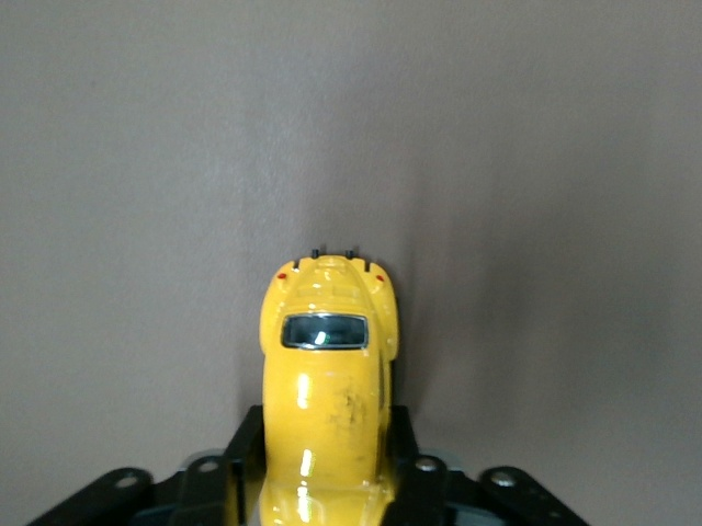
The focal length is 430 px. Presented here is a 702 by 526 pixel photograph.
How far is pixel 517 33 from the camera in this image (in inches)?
5.45

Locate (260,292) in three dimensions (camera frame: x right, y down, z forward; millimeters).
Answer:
(-33, 9, 151)

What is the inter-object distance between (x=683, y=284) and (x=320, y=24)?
0.152 meters

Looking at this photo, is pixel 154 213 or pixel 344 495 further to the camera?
pixel 154 213

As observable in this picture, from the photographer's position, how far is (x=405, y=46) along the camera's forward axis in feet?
0.459

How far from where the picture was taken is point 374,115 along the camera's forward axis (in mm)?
143

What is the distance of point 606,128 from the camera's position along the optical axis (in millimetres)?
141

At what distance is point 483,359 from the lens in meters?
0.151

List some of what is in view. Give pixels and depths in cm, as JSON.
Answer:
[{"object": "yellow beetle car", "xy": [330, 385], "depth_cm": 12.7}]

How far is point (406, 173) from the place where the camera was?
0.474 ft

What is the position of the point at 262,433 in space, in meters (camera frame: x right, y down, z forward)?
(-0.032, 0.057, 0.145)

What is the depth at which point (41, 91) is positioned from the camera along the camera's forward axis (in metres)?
0.144

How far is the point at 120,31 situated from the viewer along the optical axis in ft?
0.464

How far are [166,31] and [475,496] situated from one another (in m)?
0.170

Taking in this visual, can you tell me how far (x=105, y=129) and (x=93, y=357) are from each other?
0.269ft

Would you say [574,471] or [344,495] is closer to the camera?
[344,495]

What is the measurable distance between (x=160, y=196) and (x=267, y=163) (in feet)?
0.129
